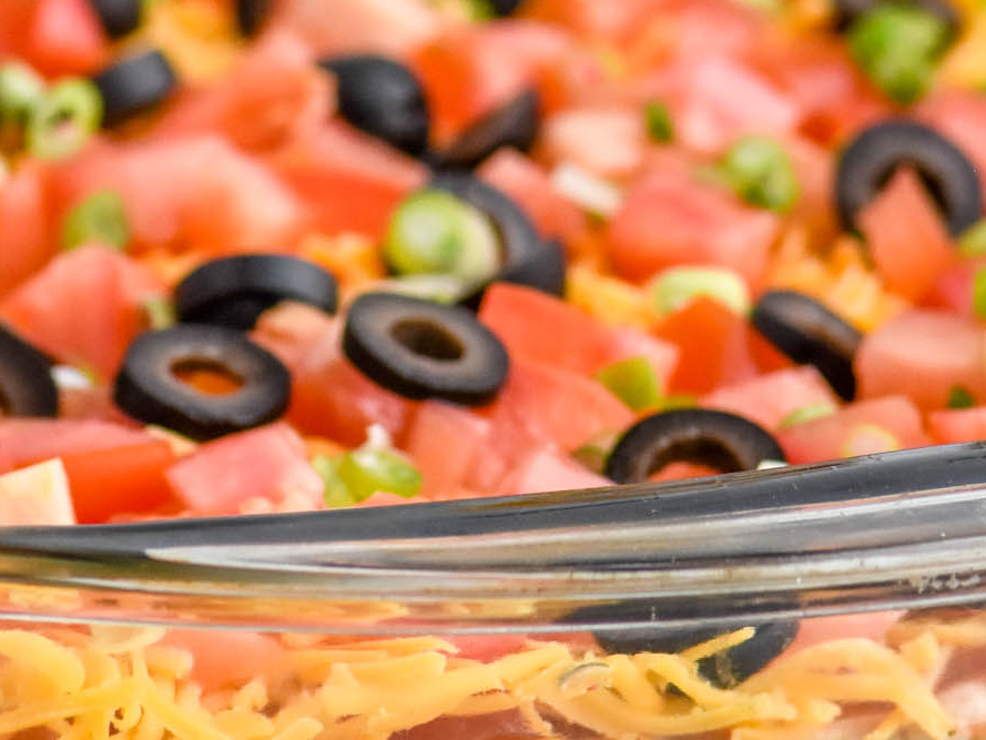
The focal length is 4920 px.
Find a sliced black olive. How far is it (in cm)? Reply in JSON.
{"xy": [689, 445], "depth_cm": 45.4}
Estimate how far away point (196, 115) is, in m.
0.521
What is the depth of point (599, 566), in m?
0.418
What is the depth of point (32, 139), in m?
0.521
